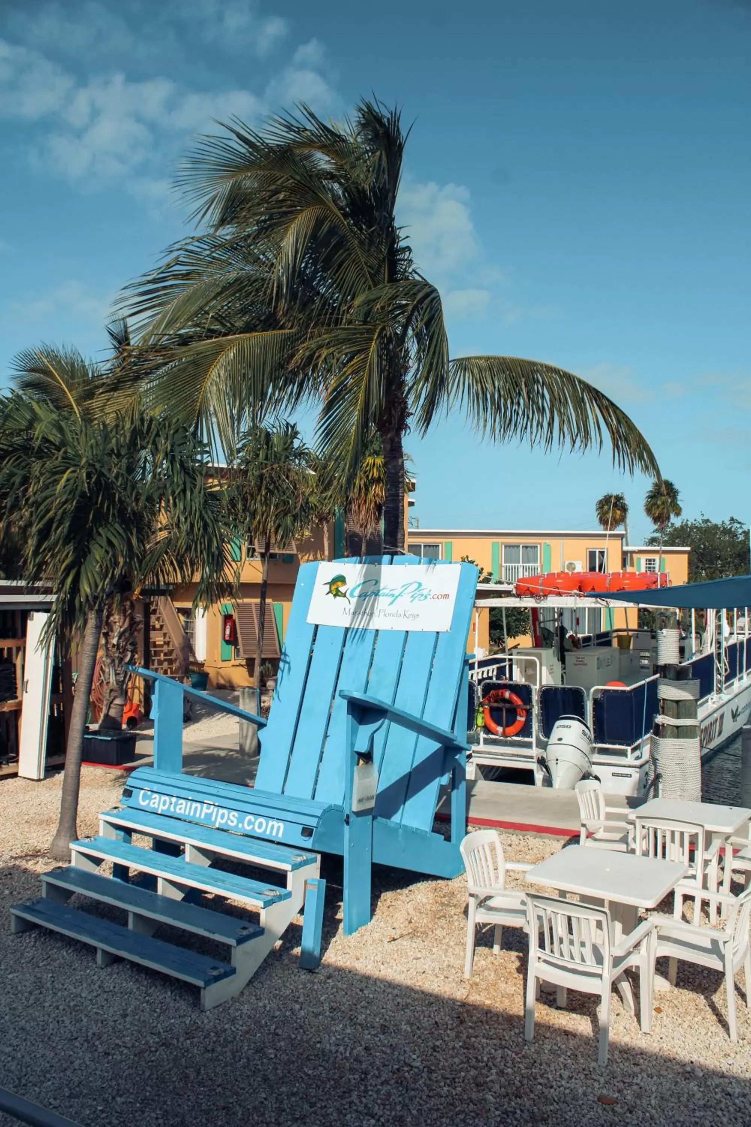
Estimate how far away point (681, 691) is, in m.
7.621
